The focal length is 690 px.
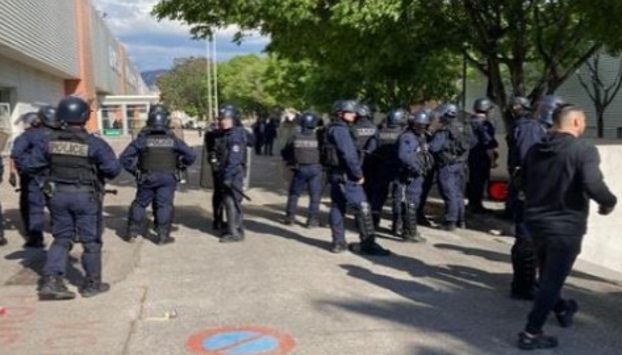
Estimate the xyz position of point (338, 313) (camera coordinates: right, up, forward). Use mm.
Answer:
(233, -1151, 5813)

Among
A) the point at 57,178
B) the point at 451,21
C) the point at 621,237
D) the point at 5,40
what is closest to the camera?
the point at 57,178

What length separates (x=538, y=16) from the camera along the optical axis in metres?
14.7

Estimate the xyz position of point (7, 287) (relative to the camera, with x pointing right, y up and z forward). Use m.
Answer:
(-2.99, -1.08, 6.64)

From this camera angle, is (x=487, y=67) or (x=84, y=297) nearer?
(x=84, y=297)

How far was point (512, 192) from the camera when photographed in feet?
21.6

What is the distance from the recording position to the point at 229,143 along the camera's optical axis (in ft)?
29.0

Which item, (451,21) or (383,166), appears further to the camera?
(451,21)

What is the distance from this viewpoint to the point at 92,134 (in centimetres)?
630

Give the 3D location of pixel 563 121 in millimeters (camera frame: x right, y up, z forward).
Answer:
(1805, 399, 5015)

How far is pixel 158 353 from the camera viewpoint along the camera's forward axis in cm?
482

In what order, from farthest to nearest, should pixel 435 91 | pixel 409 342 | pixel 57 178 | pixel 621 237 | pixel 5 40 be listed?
pixel 435 91, pixel 5 40, pixel 621 237, pixel 57 178, pixel 409 342

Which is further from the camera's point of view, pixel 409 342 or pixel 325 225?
pixel 325 225

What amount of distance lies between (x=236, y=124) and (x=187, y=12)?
6.61m

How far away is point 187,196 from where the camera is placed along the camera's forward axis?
13643 millimetres

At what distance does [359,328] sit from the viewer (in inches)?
214

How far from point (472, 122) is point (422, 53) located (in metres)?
4.75

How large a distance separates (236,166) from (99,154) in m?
2.82

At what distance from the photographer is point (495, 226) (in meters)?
10.4

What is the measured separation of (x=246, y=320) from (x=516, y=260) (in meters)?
2.52

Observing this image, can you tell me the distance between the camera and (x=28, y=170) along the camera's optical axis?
683 centimetres

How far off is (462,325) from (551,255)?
1.03 metres

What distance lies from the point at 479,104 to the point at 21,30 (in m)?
15.5
